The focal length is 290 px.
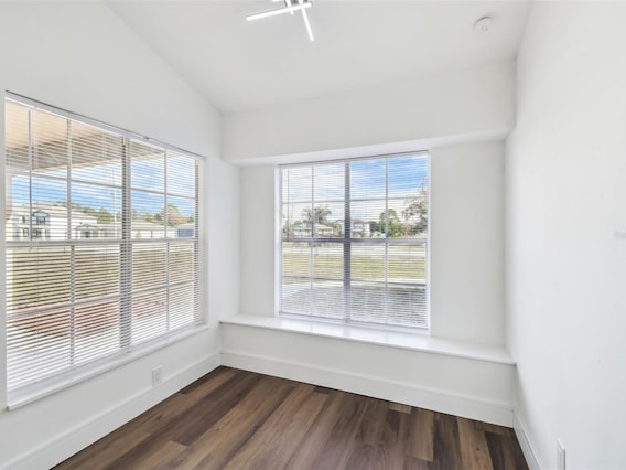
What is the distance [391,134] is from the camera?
2.55m

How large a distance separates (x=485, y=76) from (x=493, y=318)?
1917mm

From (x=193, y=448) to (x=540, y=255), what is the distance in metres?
2.43

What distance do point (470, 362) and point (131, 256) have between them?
9.05 ft

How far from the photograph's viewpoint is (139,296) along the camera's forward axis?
91.0 inches

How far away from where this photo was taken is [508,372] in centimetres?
221

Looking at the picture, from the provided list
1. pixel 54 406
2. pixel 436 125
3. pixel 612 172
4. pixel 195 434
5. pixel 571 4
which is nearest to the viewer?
pixel 612 172

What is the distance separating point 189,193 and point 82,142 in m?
0.97

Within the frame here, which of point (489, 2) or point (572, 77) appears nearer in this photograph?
point (572, 77)

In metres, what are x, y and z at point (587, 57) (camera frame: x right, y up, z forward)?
(1.05, 0.68, 1.16)

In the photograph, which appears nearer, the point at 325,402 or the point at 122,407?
the point at 122,407

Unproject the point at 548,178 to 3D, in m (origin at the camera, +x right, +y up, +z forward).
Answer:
(1.21, 0.29, 1.57)

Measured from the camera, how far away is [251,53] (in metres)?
2.34

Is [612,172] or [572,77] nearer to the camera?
[612,172]

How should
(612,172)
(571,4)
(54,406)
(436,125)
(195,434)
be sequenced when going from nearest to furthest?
(612,172), (571,4), (54,406), (195,434), (436,125)

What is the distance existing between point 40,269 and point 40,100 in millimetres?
1001

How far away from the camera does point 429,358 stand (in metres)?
2.42

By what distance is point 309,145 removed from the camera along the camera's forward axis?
2.82 meters

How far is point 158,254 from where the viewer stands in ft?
8.12

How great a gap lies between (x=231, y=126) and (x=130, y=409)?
8.91 ft

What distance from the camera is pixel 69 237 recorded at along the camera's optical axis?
184cm

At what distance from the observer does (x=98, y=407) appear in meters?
1.94

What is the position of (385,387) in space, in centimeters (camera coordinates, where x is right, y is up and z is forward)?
(61, -131, 253)
